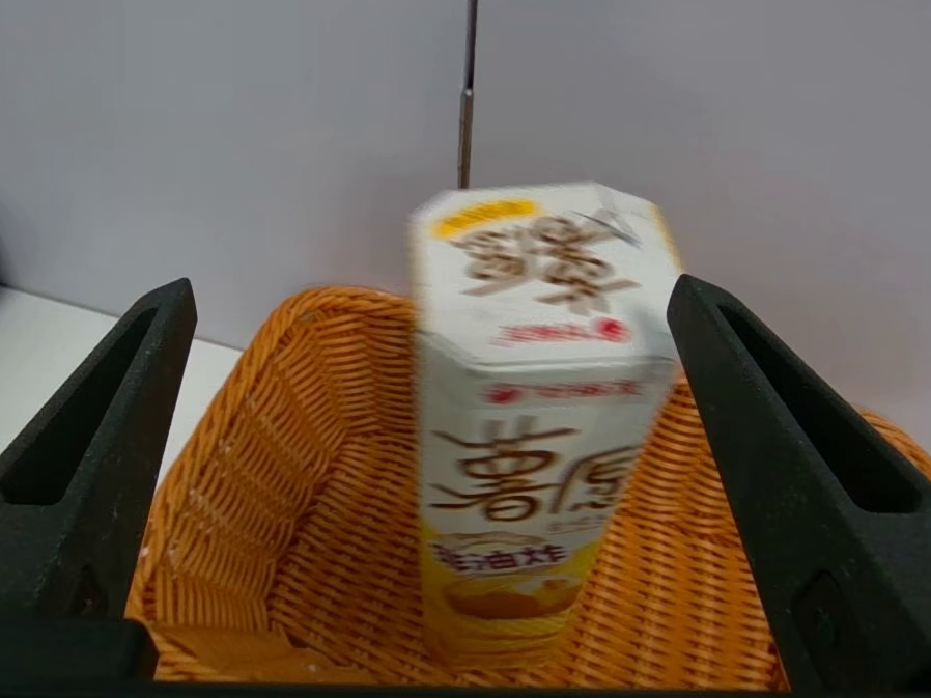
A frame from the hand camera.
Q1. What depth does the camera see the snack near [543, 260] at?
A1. 16.8 cm.

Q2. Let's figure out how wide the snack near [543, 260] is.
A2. 5.7 cm.

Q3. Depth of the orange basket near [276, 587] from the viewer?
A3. 32.6 cm.

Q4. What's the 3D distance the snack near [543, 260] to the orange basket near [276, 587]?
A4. 23.0 cm.

